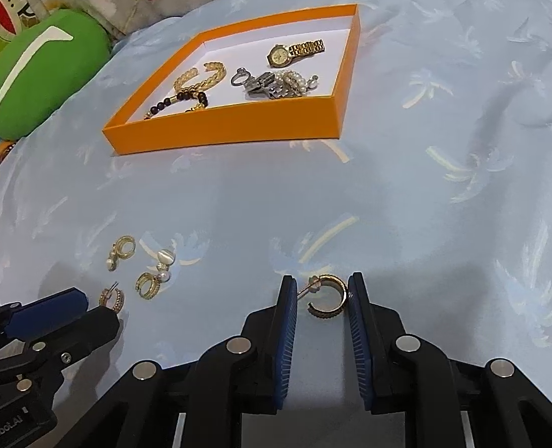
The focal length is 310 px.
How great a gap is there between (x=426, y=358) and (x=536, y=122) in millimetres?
175

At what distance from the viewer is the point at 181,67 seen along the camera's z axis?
0.325m

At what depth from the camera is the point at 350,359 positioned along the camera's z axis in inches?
4.32

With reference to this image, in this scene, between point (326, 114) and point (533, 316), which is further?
point (326, 114)

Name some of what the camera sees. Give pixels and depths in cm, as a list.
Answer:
- pale blue palm-print sheet [496,172]: 13.0 cm

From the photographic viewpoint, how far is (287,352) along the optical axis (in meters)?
0.088

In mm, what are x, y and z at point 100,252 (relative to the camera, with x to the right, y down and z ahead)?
(-121, 20, 190)

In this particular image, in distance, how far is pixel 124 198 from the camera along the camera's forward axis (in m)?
0.217

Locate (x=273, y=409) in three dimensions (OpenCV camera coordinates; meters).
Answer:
(-0.002, 0.047, 0.069)

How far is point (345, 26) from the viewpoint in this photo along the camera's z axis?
11.43 inches

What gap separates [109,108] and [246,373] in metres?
0.407

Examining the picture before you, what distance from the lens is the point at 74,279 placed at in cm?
18.3

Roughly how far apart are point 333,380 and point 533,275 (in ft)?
0.309

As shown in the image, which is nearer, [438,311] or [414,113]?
[438,311]

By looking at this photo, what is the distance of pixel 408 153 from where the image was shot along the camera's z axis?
0.533 feet

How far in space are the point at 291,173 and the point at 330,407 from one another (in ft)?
0.412

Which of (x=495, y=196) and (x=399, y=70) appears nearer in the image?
(x=495, y=196)

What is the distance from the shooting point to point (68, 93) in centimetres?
49.3
